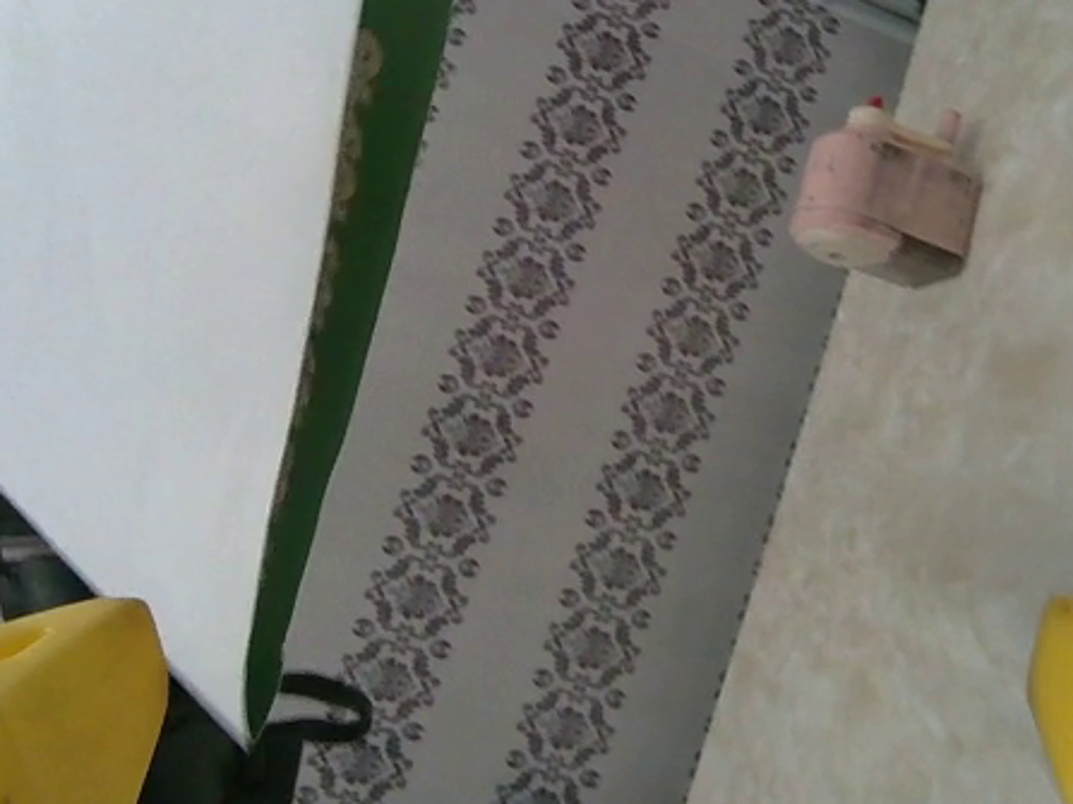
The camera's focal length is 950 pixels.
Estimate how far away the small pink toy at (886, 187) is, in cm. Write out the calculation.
Actual span: about 9.4 cm
Edge pixels: (806, 166), (975, 211)
Span in the image = sqrt((975 - 806)^2 + (211 - 166)^2) = 175 px
Depth = focal length * actual span / span in the image = 950 * 9.4 / 175 = 51.0 cm
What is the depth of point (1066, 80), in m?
0.471
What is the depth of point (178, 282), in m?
0.129
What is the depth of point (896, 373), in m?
0.537
